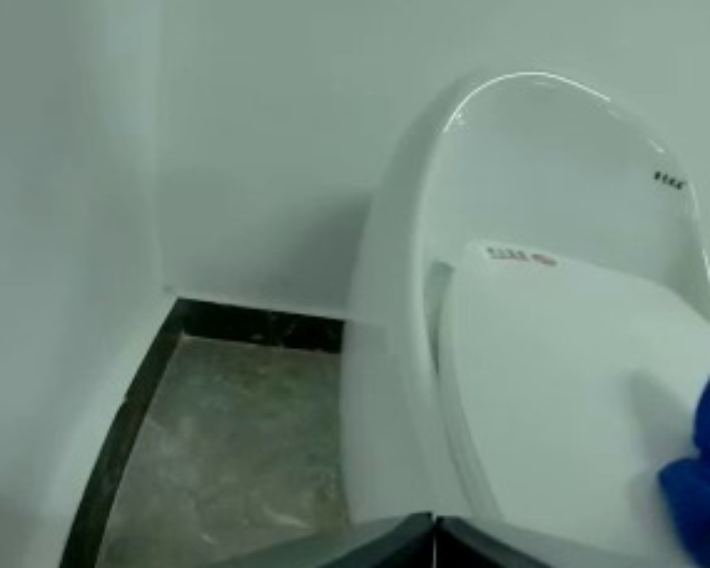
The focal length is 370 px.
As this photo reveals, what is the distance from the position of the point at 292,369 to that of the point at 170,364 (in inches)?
9.64

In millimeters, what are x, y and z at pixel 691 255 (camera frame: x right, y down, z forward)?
(413, -49, 356)

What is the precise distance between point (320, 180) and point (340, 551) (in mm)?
621

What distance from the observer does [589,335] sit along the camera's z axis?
23.6 centimetres

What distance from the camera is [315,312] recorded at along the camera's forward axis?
0.783 meters

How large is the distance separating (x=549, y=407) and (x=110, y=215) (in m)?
0.604

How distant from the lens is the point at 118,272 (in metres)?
0.571

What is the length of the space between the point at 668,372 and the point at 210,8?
72.1cm

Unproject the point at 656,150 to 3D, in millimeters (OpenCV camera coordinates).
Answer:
(340, -169, 344)

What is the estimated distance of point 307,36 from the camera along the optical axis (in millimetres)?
528

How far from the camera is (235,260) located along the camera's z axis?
2.385 feet

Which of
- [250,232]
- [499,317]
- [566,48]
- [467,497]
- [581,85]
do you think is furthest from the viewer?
[250,232]

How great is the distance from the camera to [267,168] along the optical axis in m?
0.636

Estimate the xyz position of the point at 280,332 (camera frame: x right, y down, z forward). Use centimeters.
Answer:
(-16.0, 10.1, 80.3)

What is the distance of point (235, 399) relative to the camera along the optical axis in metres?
0.684

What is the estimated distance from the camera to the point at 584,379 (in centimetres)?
20.1

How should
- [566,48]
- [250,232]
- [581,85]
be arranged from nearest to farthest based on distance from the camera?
1. [581,85]
2. [566,48]
3. [250,232]

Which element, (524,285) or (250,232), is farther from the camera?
(250,232)

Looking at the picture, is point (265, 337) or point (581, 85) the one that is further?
point (265, 337)

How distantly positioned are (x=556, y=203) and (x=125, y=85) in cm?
57.7

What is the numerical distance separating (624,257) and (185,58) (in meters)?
0.679

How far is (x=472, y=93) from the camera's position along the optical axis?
0.302 meters

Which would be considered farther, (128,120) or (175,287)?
(175,287)
